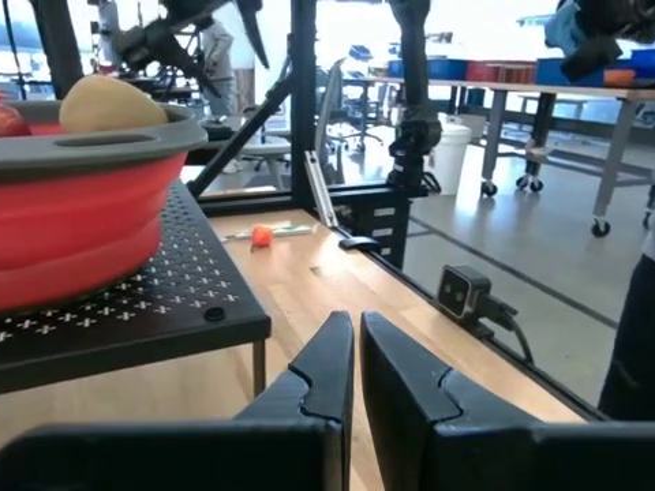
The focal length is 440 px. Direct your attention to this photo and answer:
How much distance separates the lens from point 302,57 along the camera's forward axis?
0.746 meters

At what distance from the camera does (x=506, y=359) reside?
41.6 cm

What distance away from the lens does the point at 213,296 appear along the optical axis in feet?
0.717

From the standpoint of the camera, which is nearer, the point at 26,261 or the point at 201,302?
the point at 26,261

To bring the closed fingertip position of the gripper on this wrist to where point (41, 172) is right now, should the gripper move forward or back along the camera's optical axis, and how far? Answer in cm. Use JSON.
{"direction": "forward", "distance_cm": 3.6}

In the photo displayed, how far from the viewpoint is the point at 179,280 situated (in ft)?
0.764

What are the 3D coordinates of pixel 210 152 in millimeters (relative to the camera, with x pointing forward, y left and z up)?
(1128, 301, 240)

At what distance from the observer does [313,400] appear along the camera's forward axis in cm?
6.4

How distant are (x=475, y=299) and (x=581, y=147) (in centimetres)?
459.9

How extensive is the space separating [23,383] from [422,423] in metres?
0.170

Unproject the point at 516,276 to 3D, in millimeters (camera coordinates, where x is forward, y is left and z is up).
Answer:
(2721, -1148, -188)

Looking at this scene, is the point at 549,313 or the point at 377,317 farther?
the point at 549,313

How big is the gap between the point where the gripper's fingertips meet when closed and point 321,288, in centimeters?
42.9

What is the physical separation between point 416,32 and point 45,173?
0.823 meters

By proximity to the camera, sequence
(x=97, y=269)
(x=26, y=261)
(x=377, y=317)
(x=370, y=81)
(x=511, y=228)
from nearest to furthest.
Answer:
(x=377, y=317), (x=26, y=261), (x=97, y=269), (x=511, y=228), (x=370, y=81)

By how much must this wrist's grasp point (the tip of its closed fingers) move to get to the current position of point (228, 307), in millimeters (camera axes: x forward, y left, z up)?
(100, 54, -10)

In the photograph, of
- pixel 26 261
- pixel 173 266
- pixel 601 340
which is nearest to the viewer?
pixel 26 261

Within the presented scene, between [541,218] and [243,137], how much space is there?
3557mm

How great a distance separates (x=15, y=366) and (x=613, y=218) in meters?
4.393

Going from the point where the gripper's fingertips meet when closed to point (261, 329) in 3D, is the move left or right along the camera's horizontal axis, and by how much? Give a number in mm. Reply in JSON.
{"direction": "left", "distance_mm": 37}

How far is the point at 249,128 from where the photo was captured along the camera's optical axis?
76.7 centimetres

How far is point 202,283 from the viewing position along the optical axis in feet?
0.762

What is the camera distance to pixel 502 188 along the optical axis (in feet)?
15.131

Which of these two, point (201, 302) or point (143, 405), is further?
point (143, 405)

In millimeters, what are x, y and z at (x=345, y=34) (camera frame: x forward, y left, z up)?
(4770, -194, 2269)

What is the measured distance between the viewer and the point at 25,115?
28.6cm

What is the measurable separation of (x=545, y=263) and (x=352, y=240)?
8.633ft
